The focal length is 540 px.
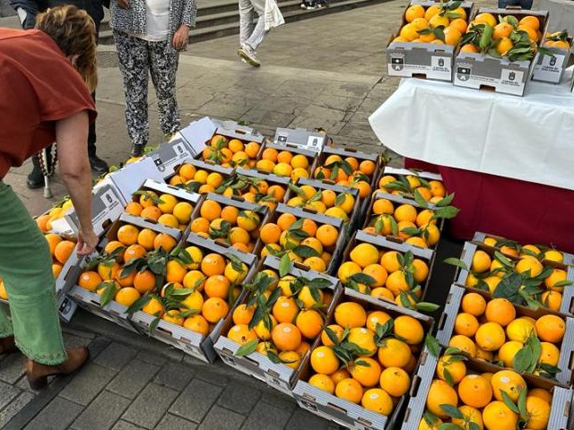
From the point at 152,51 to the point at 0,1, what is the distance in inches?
328

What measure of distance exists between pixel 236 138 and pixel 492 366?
8.17ft

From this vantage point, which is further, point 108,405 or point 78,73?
point 108,405

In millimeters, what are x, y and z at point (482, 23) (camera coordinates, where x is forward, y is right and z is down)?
(3304, 1148, -1135)

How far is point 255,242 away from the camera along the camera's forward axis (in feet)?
10.2

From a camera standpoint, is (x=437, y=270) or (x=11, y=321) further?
(x=437, y=270)

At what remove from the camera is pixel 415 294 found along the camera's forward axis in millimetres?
2542

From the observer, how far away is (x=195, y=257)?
2.77 meters

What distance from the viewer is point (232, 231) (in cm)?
296

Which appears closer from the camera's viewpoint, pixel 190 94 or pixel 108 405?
pixel 108 405

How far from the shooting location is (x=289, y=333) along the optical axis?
7.60 ft

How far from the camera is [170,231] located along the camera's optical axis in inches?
114

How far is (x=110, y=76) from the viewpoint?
7236mm

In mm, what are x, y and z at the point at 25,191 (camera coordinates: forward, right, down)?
(4290, -2171, -198)

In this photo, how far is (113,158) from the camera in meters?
4.86

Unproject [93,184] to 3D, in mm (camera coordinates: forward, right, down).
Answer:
(3696, -1367, -219)

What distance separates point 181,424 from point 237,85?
5.25 m

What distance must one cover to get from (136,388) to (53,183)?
8.38ft

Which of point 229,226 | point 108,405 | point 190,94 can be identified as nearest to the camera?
point 108,405

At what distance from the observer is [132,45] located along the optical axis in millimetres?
4285

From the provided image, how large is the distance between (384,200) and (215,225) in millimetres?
987

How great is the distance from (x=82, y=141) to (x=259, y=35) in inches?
247

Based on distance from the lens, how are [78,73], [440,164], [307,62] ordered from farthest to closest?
[307,62]
[440,164]
[78,73]
